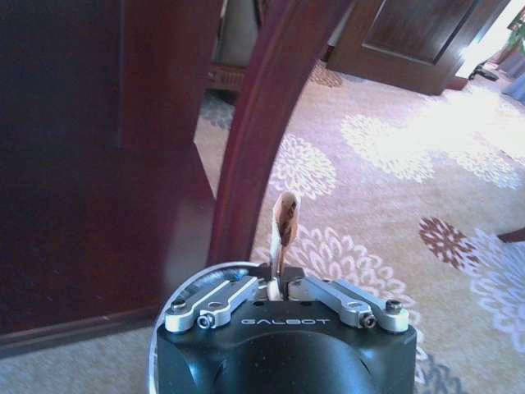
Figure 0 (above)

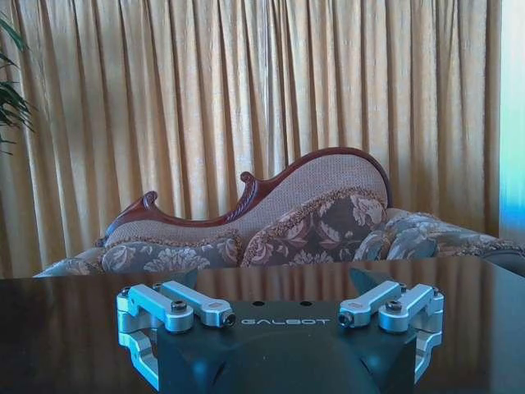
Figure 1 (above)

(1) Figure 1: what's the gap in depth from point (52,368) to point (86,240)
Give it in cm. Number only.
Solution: 206.8
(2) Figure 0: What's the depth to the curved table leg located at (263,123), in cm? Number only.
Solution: 41.7
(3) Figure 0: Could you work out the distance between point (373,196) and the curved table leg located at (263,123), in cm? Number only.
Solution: 76.0
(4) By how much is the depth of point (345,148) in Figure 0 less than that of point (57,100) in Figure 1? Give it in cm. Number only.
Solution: 107.2
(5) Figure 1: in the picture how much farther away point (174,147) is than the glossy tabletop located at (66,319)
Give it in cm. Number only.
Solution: 184.5
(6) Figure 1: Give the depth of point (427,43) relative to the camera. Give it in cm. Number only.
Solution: 225.4
